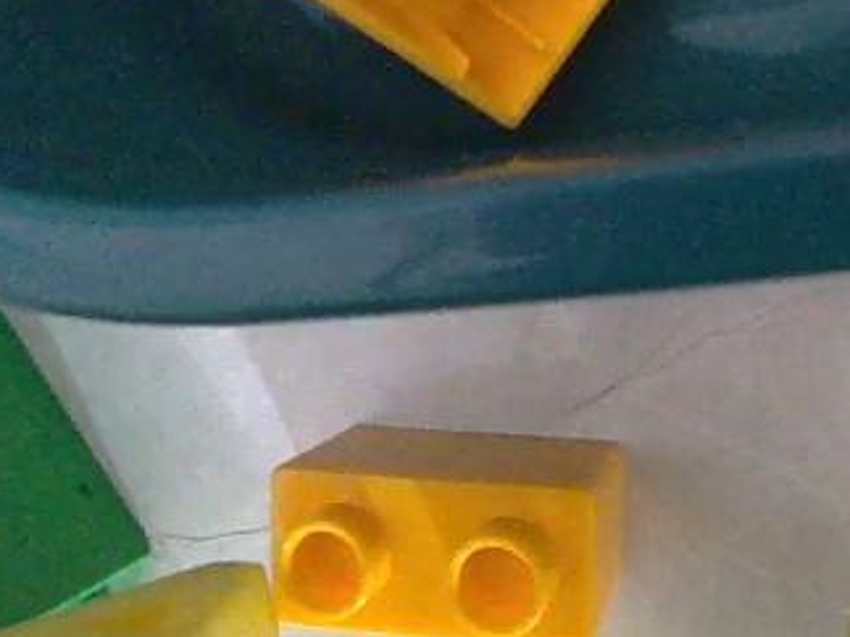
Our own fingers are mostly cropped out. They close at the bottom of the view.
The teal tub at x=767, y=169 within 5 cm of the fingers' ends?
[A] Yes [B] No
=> B
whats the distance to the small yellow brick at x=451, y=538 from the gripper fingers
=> 12 mm.
